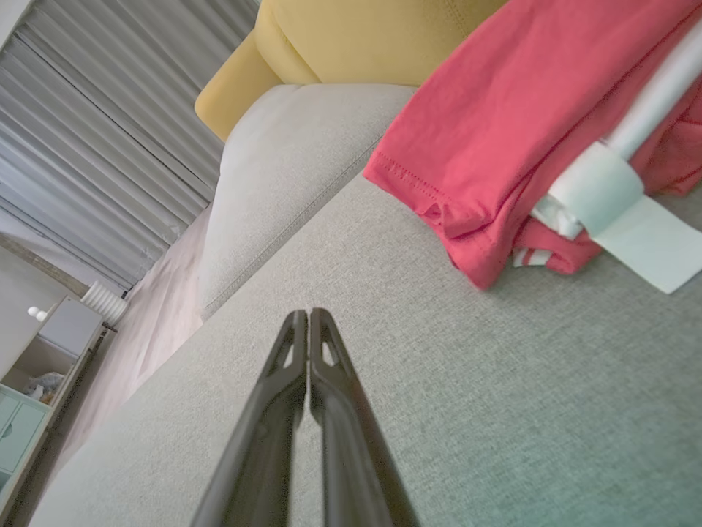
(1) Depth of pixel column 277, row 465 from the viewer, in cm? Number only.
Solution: 5.9
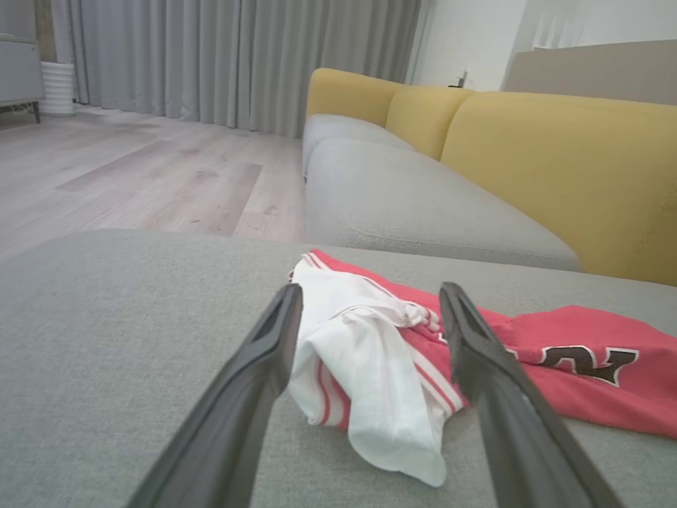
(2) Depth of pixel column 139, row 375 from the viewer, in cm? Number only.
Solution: 21.7
